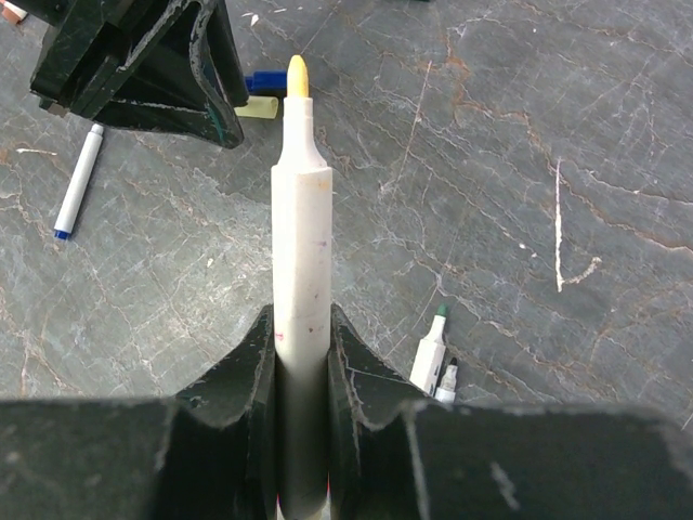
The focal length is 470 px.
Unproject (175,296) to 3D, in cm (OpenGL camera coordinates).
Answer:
(-10.0, -2.1, -26.7)

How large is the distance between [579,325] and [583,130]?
0.330ft

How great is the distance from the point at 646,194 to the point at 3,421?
0.274 metres

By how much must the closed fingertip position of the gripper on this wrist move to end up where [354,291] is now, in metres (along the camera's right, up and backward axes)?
(0.017, 0.000, -0.103)

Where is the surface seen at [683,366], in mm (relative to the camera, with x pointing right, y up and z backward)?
(153, -49, -224)

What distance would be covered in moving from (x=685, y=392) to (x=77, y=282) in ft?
1.078

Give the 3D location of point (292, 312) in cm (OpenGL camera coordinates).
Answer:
(-1.1, -1.1, -9.6)

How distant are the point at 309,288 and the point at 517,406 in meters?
0.063

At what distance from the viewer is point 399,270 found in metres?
0.251

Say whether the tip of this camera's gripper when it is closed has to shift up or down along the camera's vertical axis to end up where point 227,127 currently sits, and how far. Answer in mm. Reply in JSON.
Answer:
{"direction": "up", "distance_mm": 85}

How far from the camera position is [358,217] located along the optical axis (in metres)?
0.260

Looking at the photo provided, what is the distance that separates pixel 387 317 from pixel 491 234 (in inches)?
2.71

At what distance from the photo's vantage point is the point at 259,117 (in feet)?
0.921

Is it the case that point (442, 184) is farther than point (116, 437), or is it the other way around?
point (442, 184)

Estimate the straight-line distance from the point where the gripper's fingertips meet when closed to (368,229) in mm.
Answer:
117

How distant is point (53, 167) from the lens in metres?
0.297

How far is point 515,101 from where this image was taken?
25.9cm

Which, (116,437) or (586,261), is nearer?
(116,437)

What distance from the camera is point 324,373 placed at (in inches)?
4.03

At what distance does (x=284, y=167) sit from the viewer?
0.090 m

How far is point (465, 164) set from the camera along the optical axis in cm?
25.7

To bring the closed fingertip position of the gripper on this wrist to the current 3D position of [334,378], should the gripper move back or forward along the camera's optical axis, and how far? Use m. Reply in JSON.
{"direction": "back", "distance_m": 0.058}

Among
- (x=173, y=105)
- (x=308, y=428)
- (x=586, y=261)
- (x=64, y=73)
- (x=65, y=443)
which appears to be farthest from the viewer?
(x=586, y=261)

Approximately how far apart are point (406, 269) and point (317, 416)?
0.156 metres

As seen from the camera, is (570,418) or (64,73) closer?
(570,418)

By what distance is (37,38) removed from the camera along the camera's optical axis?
0.320 metres

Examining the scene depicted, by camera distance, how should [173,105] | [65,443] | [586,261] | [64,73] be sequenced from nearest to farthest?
[65,443], [64,73], [173,105], [586,261]
